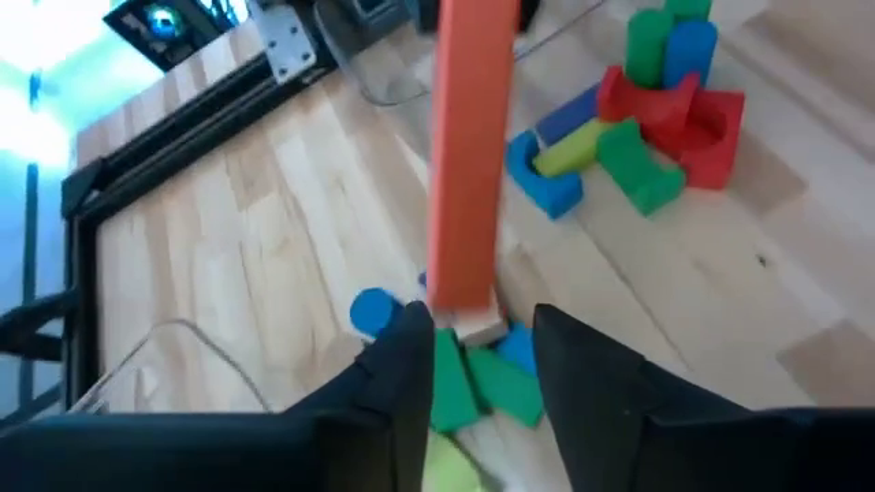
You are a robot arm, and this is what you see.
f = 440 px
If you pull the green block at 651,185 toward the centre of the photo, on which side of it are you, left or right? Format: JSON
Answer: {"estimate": "left"}
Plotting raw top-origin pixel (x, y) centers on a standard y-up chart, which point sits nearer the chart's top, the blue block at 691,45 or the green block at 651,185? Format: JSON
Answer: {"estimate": "the green block"}
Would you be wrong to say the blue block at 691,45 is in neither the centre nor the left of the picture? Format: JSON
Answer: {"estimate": "no"}
